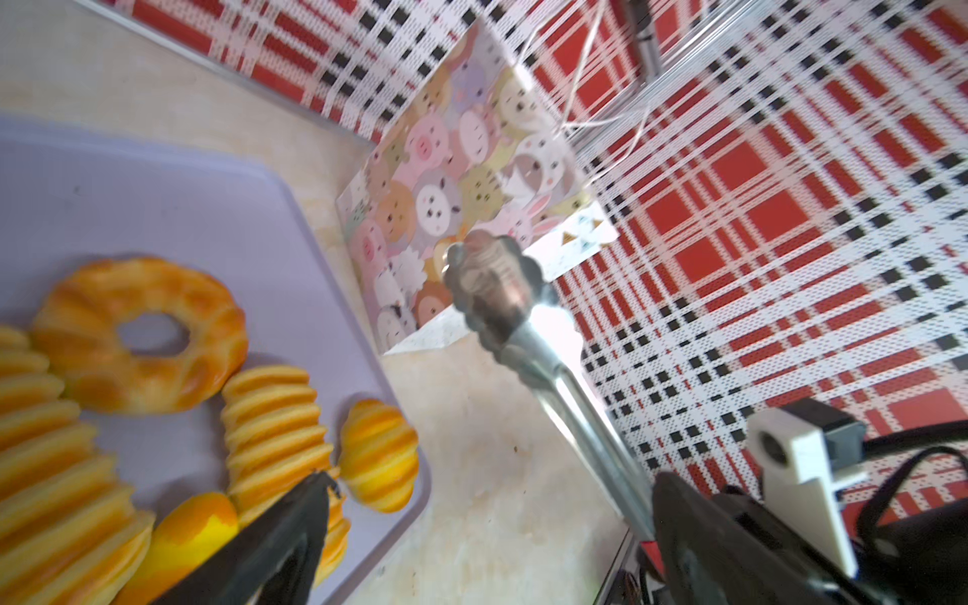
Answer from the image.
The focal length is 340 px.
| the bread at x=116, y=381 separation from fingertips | 23.8 cm |
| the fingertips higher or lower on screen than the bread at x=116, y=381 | lower |
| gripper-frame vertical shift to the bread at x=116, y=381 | 4.0 cm down |
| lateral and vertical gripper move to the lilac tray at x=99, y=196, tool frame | 29.0 cm left, 3.8 cm up |
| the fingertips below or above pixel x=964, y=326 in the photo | below |
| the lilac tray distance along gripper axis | 20.1 cm |
